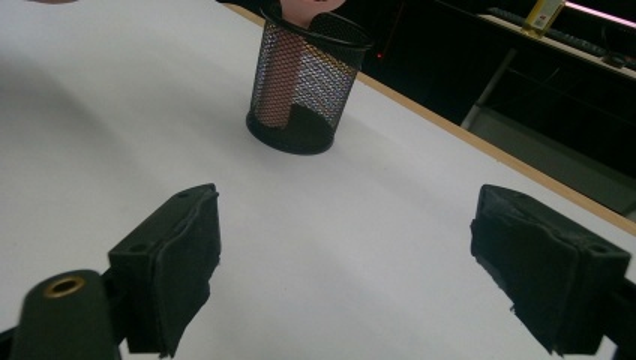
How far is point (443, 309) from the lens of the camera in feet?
0.642

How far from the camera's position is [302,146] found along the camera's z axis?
27.8 centimetres

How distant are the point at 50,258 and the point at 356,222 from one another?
0.572ft

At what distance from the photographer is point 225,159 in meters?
0.246

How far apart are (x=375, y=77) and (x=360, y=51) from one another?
173.8 centimetres

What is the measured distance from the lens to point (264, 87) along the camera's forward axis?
0.258 metres

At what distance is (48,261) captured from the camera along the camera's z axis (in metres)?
0.151

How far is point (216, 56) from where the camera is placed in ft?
1.297

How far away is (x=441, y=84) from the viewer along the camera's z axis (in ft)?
5.375

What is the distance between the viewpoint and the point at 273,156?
0.878 ft

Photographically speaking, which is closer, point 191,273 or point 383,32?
point 191,273

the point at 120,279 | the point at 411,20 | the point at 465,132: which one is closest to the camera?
the point at 120,279

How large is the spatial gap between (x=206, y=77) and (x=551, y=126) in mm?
1680

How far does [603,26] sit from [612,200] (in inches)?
28.30

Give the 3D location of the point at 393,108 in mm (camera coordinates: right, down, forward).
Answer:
(102, -96, 430)

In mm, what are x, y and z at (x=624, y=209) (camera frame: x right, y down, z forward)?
(1313, 120, 1378)

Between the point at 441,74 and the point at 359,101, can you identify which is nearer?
the point at 359,101
